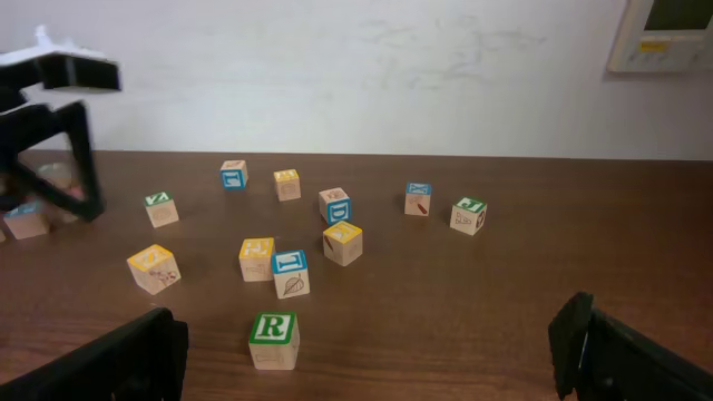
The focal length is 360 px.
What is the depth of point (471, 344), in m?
0.29
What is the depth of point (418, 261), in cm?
37.8
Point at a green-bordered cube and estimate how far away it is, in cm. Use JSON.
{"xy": [159, 204], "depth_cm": 43.3}
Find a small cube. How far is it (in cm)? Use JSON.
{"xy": [469, 207], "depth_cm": 41.4}
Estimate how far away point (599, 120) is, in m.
0.57
